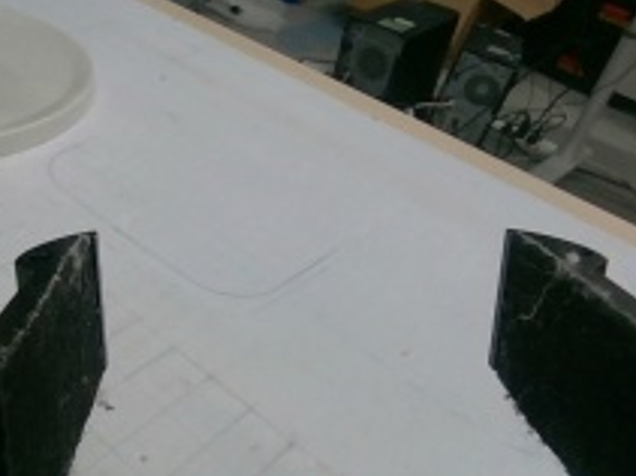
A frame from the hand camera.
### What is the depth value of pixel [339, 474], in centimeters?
The depth is 22.0 cm.

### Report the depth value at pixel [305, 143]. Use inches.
16.1 in, roughly.

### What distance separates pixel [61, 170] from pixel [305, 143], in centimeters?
Just about 15.2 cm.

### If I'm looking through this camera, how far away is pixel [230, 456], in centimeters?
About 21.3 cm from the camera.

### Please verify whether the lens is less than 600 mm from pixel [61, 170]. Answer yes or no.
yes

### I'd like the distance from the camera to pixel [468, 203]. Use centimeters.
Roughly 39.5 cm from the viewpoint.

